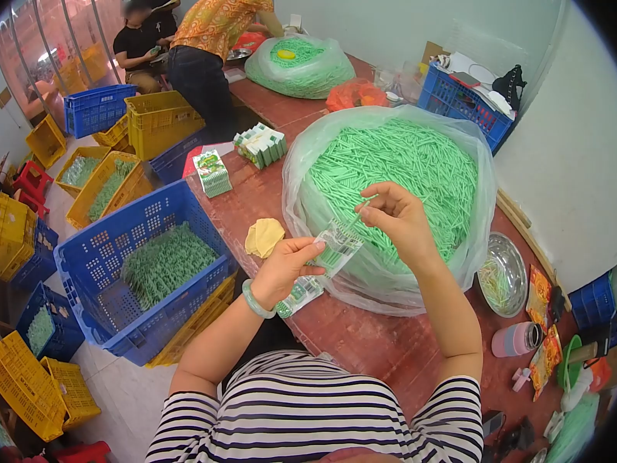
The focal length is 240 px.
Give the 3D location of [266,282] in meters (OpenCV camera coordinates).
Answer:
(-0.059, 0.072, 0.330)

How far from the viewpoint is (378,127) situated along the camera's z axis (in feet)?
1.942

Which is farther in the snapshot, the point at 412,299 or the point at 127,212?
the point at 127,212

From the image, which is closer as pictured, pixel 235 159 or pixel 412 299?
pixel 412 299

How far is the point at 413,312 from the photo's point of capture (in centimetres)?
45.8

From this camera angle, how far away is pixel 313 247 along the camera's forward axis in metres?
0.361

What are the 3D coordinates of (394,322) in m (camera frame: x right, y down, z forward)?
(0.195, 0.202, 0.478)

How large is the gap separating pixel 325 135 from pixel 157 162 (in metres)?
1.160

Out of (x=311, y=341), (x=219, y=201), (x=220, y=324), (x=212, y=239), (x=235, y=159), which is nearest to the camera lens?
(x=220, y=324)

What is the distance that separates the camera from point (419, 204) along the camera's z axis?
0.288 m

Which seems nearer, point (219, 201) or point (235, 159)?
point (219, 201)

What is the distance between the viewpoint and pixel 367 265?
0.434 metres

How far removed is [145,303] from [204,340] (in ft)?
1.827

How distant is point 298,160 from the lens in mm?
512

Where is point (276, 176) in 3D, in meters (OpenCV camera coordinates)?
(-0.089, -0.154, 0.643)

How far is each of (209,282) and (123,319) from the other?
1.366ft

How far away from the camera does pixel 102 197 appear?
1149 millimetres

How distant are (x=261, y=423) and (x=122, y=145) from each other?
1870 millimetres

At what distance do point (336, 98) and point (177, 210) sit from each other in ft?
2.530

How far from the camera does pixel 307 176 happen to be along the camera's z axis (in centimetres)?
51.5

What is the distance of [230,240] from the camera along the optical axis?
1.774ft

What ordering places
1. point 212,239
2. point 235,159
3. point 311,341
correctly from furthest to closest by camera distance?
1. point 212,239
2. point 235,159
3. point 311,341

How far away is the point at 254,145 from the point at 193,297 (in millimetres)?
466
